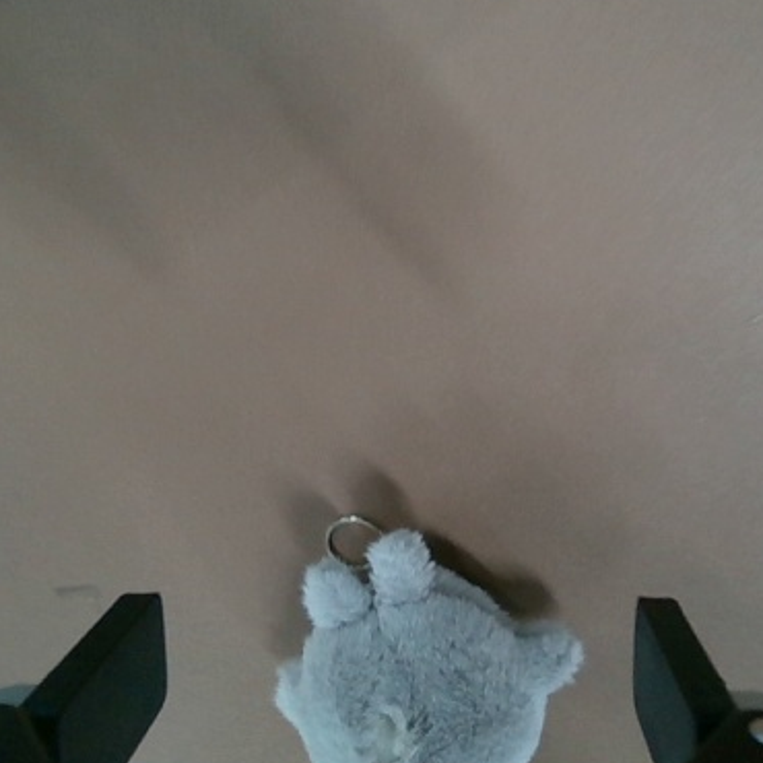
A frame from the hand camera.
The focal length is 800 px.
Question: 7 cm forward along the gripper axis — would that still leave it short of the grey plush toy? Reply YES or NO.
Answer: YES

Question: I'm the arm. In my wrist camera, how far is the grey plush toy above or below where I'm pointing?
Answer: 6.5 cm down

